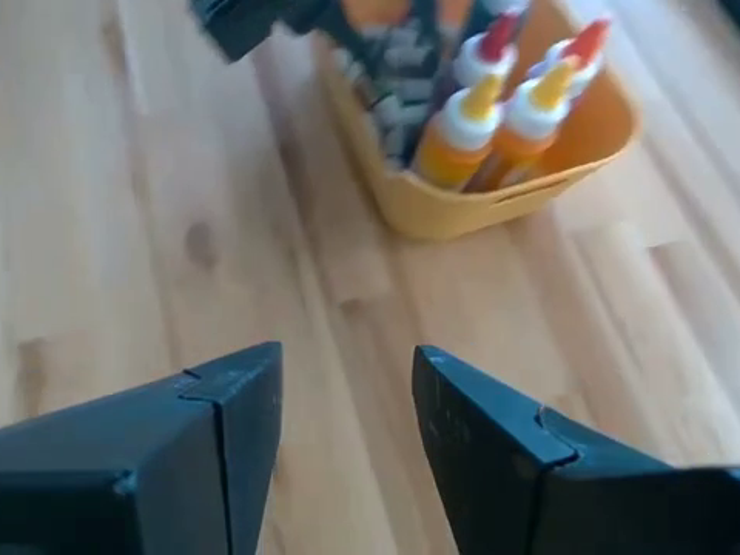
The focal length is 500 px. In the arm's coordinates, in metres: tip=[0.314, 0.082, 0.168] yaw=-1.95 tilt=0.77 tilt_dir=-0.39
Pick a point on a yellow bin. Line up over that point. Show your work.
Yellow bin: at (429, 213)
Where the gripper would land: (323, 442)
Gap right in the picture ≈ 0.058 m
Gap up in the picture ≈ 0.119 m
Picture right, in the arm's axes = (cos(yaw), sin(yaw)) = (cos(-1.95), sin(-1.95)) = (-0.370, -0.929)
Picture up, in the arm's axes = (-sin(yaw), cos(yaw)) = (0.929, -0.370)
Move = gap right * picture right + gap up * picture up = 0.058 * (-0.370, -0.929) + 0.119 * (0.929, -0.370) = (0.089, -0.098) m
New position = tip + move = (0.314, 0.082) + (0.089, -0.098) = (0.403, -0.016) m
Length of the move = sqrt(0.089^2 + (-0.098)^2) = 0.132 m
Lined up already (within 0.02 m)? 0.132 >= 0.02, so no
